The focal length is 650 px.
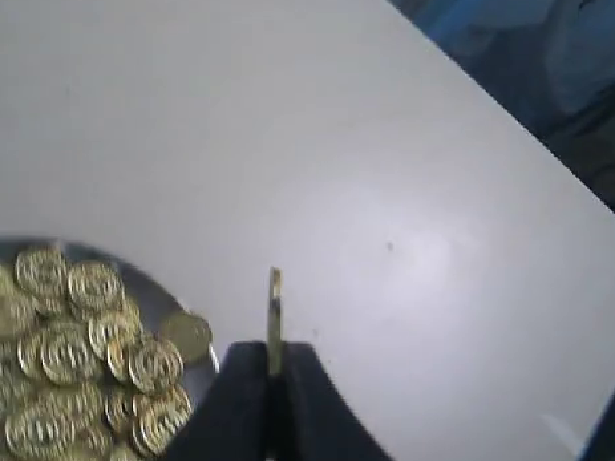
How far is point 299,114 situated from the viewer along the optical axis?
0.67m

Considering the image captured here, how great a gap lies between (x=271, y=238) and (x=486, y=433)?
0.23 metres

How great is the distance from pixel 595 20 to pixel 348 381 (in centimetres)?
190.2

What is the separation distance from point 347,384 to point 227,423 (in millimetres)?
405

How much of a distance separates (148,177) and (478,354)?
1.054 ft

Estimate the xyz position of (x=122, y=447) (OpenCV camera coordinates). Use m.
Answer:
(-0.101, 0.119, 0.357)

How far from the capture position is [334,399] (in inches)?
3.76

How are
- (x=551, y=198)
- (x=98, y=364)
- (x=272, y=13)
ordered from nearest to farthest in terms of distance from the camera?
(x=98, y=364) → (x=272, y=13) → (x=551, y=198)

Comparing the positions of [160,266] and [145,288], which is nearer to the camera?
[145,288]

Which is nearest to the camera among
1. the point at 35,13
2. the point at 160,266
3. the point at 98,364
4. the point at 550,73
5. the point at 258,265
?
the point at 98,364

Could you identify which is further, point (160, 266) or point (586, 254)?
point (586, 254)

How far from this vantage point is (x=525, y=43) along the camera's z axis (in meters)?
2.11

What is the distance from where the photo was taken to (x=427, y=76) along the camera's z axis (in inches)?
34.93

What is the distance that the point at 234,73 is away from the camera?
0.65m

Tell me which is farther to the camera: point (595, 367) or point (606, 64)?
point (606, 64)

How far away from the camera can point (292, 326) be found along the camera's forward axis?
1.598ft

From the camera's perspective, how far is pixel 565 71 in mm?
2139

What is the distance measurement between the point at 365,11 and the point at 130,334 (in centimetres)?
66.9

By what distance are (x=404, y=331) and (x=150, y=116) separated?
0.914 feet

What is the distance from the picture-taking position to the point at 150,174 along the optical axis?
0.50 meters

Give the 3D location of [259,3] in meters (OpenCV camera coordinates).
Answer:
(-0.057, -0.272, 0.776)

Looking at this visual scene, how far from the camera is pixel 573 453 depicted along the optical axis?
57.0 cm

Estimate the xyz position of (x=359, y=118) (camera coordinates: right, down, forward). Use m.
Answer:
(0.057, -0.124, 0.726)
